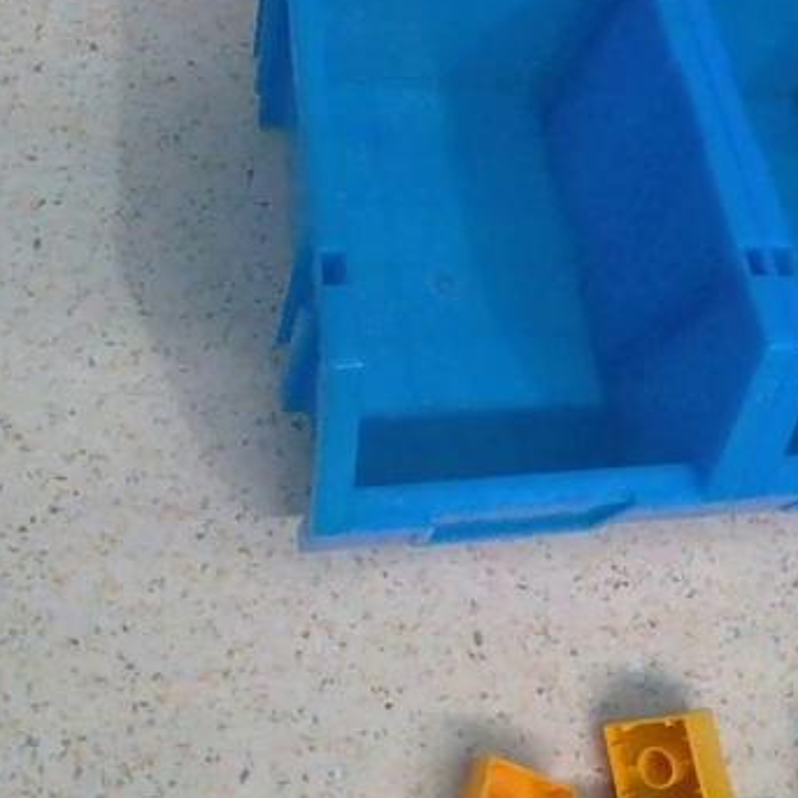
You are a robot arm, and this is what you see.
Before grasping the orange lego seen at x=671, y=775, does the gripper need to go left? Reply YES or NO.
NO

From the gripper's perspective, how far above or below its aim is the orange lego seen at x=671, y=775? Tell me briefly.
You need 219mm down.

